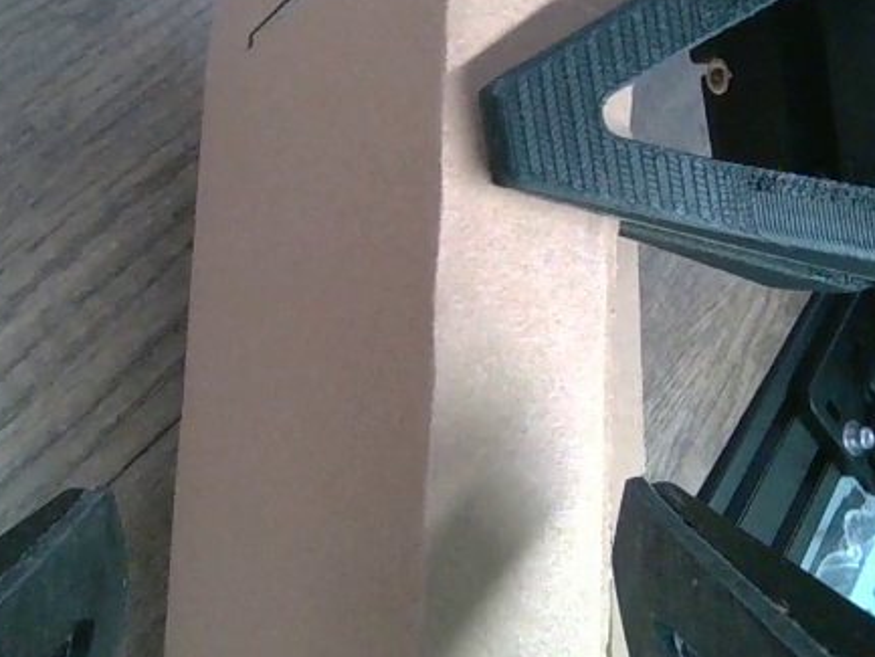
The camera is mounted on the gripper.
- approach-axis distance from fingertips to the shallow brown cardboard box at (413,393): 1.7 cm
- horizontal and vertical fingertip correction for the shallow brown cardboard box at (413,393): right 0.6 cm / up 0.8 cm
